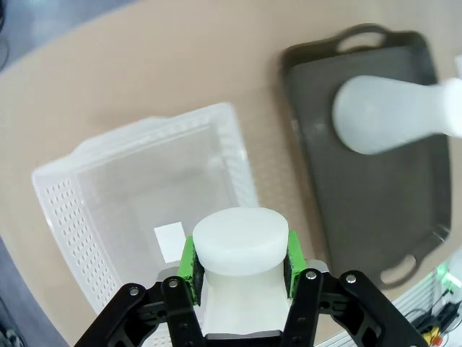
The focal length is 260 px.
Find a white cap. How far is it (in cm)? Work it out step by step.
Location: (240, 241)
Edge pixels: (193, 241), (286, 241)
Apparent size = 286 - 193 = 93 px
True size ≈ 4.7 cm
Depth = focal length × true size / apparent size = 260 × 4.7 / 93 = 13.1 cm
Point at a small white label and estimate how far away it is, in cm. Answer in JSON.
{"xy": [170, 236], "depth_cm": 31.9}
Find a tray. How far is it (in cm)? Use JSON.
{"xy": [384, 204], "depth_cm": 35.7}
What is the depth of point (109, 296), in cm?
28.1
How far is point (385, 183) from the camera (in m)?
0.351
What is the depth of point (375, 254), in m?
0.372
